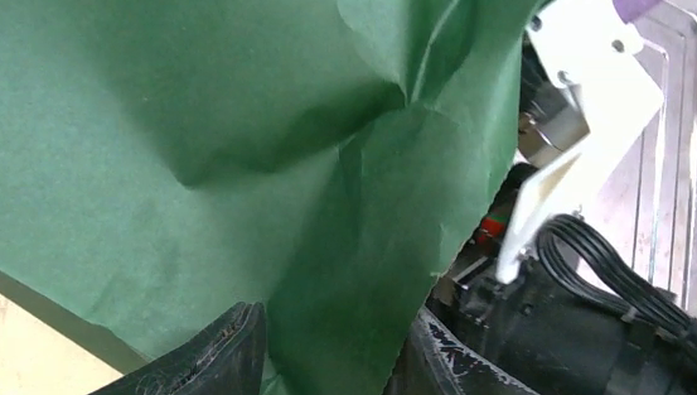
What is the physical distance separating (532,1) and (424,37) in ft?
0.097

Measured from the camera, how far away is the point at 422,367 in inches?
3.95

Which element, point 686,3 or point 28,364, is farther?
point 686,3

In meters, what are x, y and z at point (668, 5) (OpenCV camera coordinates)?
(0.276, -0.165, 0.468)

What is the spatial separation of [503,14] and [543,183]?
0.047 metres

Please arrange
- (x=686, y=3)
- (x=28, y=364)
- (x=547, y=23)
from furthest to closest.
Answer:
1. (x=686, y=3)
2. (x=28, y=364)
3. (x=547, y=23)

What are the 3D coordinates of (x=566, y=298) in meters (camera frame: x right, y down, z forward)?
(0.067, 0.031, 0.164)

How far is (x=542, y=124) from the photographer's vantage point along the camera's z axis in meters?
0.146

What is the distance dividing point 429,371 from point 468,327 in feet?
0.226

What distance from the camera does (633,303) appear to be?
0.526ft

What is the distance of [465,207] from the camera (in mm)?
127

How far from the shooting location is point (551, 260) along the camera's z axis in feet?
0.538

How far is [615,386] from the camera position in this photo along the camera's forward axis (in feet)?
0.486

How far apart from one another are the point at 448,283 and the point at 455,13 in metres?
0.076

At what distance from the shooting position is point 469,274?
6.29 inches

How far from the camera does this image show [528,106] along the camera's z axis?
14.6 cm

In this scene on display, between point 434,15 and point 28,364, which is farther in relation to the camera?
point 28,364

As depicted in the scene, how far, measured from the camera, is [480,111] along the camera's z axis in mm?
131

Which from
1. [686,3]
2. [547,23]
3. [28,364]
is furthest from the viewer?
[686,3]

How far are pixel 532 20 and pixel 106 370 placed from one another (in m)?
0.247

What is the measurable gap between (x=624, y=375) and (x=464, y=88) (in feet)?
0.303

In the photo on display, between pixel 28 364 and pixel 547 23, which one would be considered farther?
pixel 28 364

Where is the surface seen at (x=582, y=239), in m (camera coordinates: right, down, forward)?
(0.071, 0.013, 0.162)
